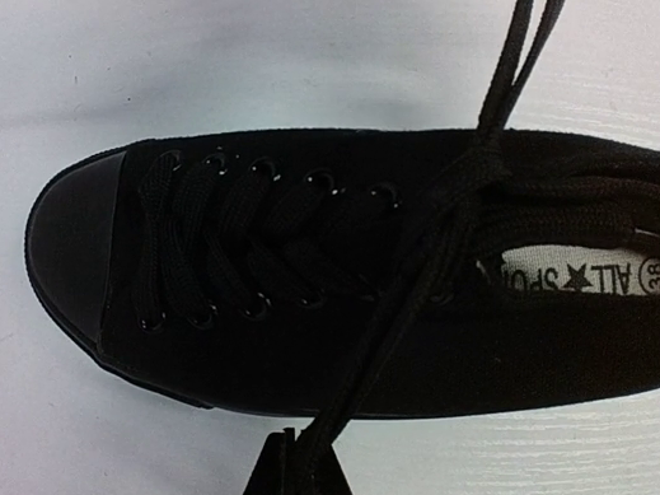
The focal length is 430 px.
- the pale insole label seen at [580, 275] distance from viewpoint: 8.9 centimeters
- 3D distance between the pale insole label seen at [580, 275] and point [431, 267]: 3.8 centimeters
- range point [424, 158] to point [542, 219]: 3.1 centimeters
